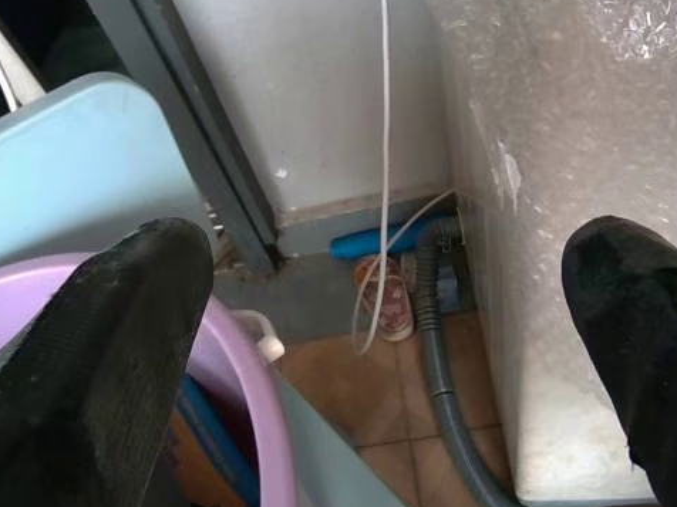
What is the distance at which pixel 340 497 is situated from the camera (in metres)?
0.540

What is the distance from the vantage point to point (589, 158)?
0.223 m

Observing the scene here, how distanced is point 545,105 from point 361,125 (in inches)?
27.92

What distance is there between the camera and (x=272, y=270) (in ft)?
3.575

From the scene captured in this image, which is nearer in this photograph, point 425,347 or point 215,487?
point 215,487

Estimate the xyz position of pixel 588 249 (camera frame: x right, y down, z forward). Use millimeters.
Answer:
(41, -1, 95)

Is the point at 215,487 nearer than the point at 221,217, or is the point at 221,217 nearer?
the point at 215,487

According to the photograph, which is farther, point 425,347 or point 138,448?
point 425,347

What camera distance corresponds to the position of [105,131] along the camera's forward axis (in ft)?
1.341

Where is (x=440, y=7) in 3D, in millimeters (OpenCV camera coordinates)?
(38, -93, 213)

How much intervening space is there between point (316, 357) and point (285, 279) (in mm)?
172

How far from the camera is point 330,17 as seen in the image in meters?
0.779

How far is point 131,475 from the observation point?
0.071m

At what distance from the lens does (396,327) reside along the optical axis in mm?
955

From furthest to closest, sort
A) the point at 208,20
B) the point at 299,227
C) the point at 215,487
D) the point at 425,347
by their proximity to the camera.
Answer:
the point at 299,227 → the point at 425,347 → the point at 208,20 → the point at 215,487

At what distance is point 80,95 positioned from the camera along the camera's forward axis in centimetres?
39.2

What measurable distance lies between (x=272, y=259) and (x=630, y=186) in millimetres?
892

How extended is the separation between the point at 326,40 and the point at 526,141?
24.60 inches

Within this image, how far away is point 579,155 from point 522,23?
0.192ft

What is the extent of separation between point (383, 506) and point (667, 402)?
502 mm

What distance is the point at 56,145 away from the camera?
39.5 centimetres

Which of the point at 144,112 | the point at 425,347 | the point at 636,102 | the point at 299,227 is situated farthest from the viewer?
the point at 299,227

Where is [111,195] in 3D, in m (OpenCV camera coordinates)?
(-0.169, -0.044, 0.432)
